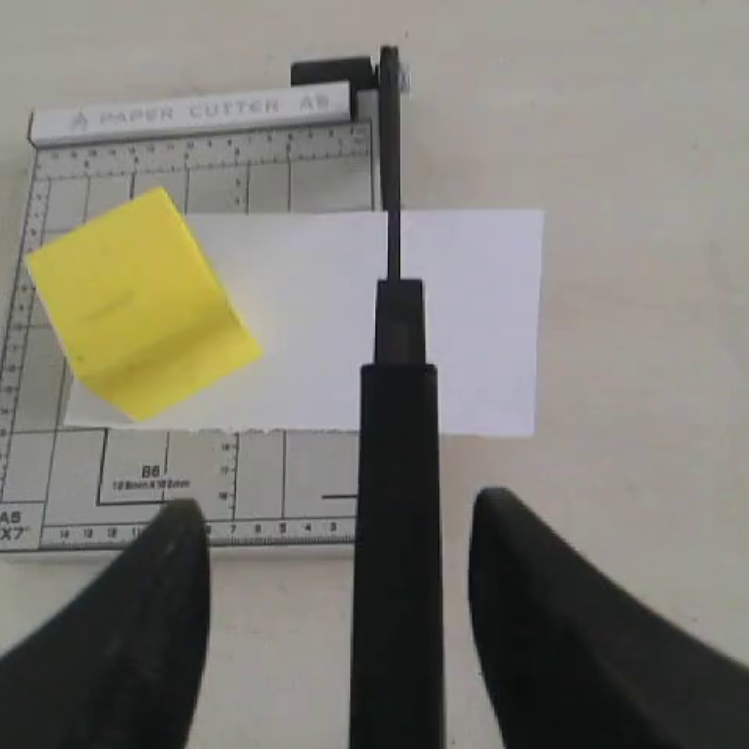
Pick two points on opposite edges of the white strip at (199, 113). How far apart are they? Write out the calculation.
True size ≈ 17.6 cm
Edge pixels: (29, 128), (349, 101)
Apparent size = √((349 - 29)² + (128 - 101)²) = 321 px
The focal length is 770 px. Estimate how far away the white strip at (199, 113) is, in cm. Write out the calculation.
Depth = focal length × true size / apparent size = 770 × 17.6 / 321 = 42.2 cm
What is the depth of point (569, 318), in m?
0.373
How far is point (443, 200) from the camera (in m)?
0.413
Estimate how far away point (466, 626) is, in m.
0.324
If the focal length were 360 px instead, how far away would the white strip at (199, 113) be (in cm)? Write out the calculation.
Depth = focal length × true size / apparent size = 360 × 17.6 / 321 = 19.7 cm
